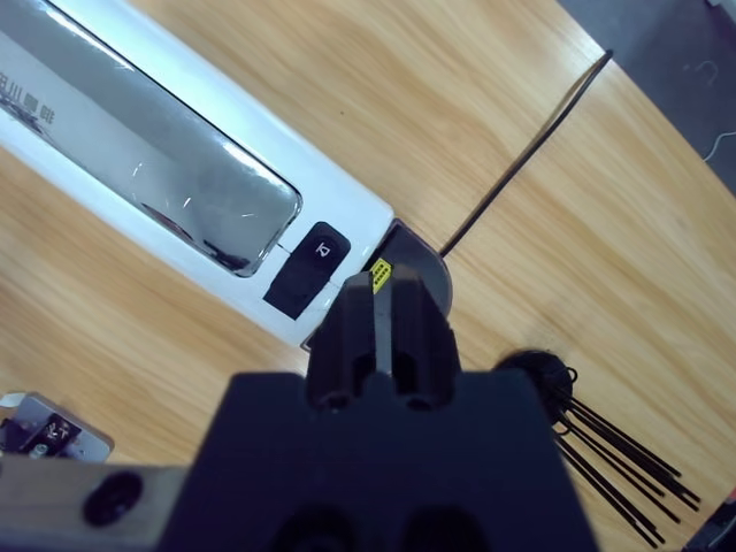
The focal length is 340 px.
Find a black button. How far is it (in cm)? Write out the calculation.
Position in the image: (315, 259)
Opposite edges: (281, 309), (335, 230)
Size in pixels = √((335 − 281)² + (309 − 230)²) = 96 px
Physical size ≈ 4.7 cm
Depth = focal length × physical size / size in pixels = 340 × 4.7 / 96 = 16.6 cm
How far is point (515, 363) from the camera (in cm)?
41.8
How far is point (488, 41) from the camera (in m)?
0.364
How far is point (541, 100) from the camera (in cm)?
37.8
